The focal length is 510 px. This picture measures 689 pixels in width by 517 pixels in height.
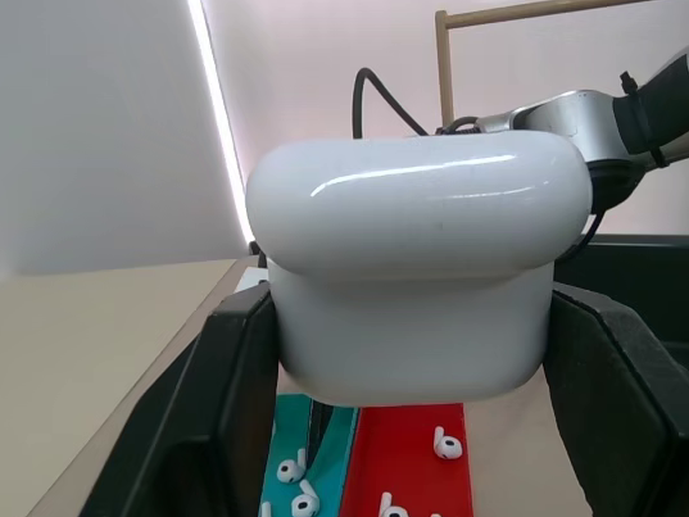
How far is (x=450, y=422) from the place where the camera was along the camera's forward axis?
0.35 meters

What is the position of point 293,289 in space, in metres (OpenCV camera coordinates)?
(-0.009, 0.005, 0.088)

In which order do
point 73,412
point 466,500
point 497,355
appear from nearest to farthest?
point 497,355
point 466,500
point 73,412

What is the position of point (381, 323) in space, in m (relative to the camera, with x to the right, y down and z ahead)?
(0.006, 0.012, 0.088)

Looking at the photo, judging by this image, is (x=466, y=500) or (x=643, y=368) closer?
(x=643, y=368)

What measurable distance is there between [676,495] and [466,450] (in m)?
0.29

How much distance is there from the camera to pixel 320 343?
3.58 inches

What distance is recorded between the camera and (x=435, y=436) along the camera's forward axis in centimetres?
33.6

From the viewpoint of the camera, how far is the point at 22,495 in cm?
35.7

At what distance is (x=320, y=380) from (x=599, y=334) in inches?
1.92

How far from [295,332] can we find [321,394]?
0.046ft

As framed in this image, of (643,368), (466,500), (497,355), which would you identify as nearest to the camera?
(643,368)

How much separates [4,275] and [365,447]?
2.438 feet

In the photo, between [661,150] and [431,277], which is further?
[661,150]

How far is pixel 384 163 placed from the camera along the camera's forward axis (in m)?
0.08

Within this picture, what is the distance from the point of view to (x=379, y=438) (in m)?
0.35

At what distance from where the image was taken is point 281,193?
0.247ft

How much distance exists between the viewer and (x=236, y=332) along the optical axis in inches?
3.07

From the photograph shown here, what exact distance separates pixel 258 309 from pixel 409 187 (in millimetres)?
34

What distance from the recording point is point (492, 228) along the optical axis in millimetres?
72

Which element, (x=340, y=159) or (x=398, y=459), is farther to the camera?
(x=398, y=459)

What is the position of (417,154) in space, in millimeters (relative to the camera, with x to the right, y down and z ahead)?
(11, -16, 76)

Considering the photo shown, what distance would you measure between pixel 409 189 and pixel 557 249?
25mm
